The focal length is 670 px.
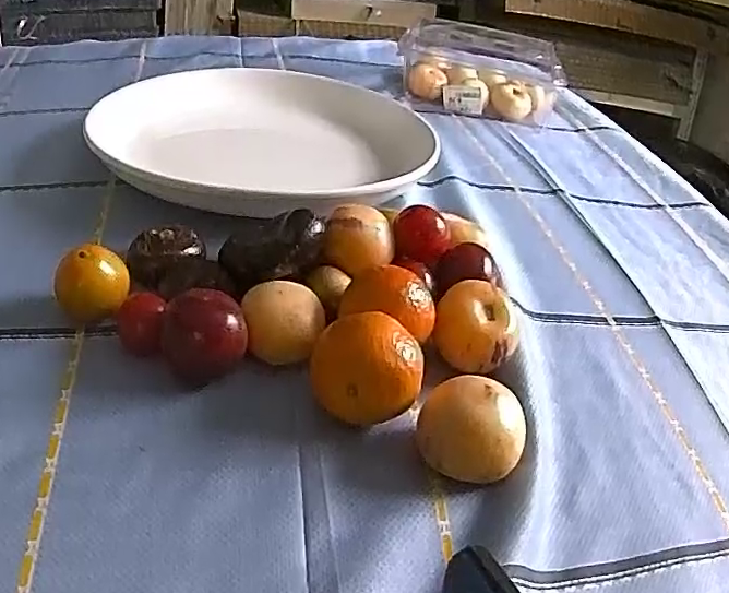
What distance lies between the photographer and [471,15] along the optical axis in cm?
158.5

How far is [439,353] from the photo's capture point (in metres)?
0.33

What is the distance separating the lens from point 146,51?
28.17 inches

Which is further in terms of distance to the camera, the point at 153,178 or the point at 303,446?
the point at 153,178

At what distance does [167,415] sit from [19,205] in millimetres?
222

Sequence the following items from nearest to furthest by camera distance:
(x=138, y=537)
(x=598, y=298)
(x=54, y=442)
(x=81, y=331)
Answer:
(x=138, y=537) < (x=54, y=442) < (x=81, y=331) < (x=598, y=298)

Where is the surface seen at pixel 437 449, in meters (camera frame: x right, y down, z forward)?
(0.031, 0.060, 0.266)

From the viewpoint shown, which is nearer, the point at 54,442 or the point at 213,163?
the point at 54,442

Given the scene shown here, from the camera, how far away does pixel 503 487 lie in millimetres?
271

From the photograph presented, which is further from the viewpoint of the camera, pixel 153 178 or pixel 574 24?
pixel 574 24

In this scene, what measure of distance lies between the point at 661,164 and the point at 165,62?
0.54 m

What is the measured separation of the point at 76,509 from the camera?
0.743 feet

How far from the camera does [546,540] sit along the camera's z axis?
25.7 cm

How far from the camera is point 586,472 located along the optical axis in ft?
0.96

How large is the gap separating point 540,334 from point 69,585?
274 millimetres

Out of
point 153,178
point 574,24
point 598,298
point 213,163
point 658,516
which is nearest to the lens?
point 658,516

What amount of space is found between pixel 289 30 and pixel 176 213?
122.3 centimetres

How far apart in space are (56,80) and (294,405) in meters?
0.51

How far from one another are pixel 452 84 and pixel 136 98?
31.9cm

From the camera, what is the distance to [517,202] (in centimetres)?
51.0

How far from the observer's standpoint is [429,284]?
0.35 meters

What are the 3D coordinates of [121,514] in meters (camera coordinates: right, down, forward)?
(-0.089, 0.082, 0.229)

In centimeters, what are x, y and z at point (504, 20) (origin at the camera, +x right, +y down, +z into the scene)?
(36.8, -65.4, 150.3)
